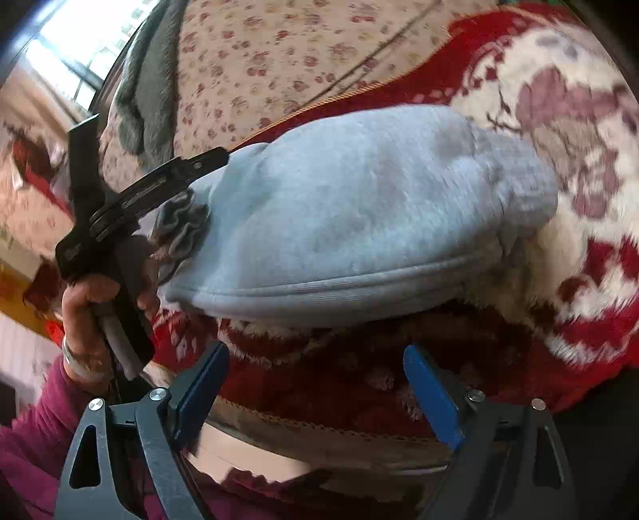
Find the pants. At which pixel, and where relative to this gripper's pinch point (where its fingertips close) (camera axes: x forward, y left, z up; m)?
(359, 216), offset (0.001, -0.023, 0.069)

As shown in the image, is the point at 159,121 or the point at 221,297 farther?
the point at 159,121

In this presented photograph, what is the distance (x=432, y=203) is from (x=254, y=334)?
168 mm

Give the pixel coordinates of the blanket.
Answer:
(578,119)

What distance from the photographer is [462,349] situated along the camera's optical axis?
0.123 metres

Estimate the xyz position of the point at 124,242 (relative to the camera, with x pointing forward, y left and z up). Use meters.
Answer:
(0.155, 0.156, 0.027)

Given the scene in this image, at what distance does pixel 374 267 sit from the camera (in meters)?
0.115

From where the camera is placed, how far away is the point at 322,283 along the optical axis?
129mm

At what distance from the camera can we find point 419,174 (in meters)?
0.115

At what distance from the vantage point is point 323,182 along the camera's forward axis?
154 millimetres

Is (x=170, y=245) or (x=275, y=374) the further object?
(x=170, y=245)

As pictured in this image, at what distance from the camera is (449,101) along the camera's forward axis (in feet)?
0.811

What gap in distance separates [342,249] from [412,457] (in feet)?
0.507

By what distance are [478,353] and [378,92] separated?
443 millimetres

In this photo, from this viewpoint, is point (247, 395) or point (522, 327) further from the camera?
point (247, 395)

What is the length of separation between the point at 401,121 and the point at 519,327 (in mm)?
154

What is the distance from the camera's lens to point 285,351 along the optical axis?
0.600ft

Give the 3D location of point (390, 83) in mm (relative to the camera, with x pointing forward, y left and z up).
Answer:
(329, -137, 347)

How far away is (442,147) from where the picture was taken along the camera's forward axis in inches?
4.45
